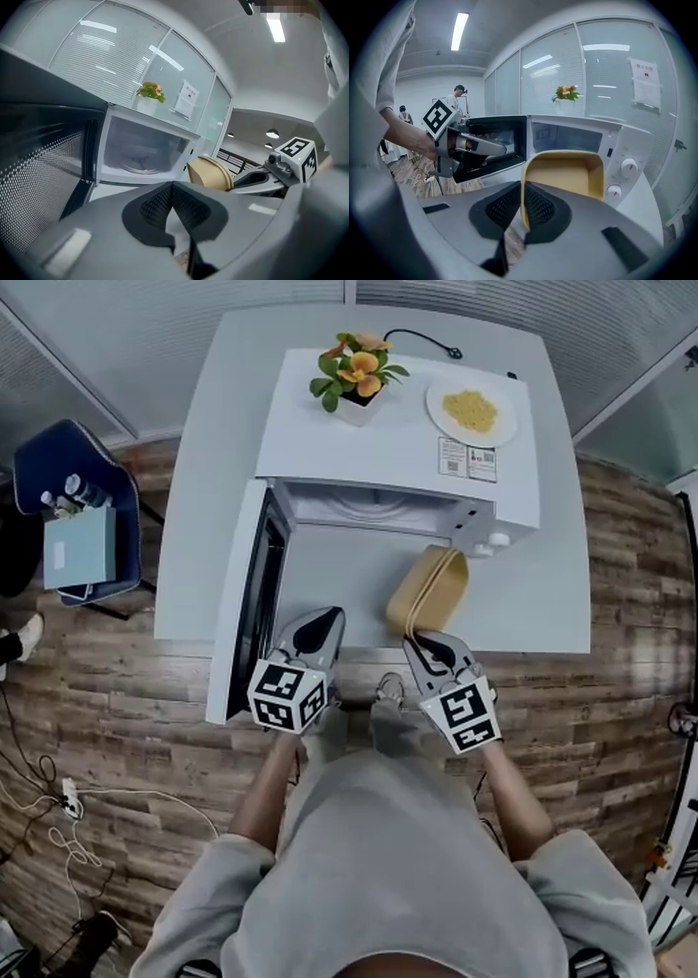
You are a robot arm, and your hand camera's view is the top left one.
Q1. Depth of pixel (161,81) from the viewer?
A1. 93.7cm

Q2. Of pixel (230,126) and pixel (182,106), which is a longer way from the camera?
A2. pixel (230,126)

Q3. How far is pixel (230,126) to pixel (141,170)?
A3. 544.6cm

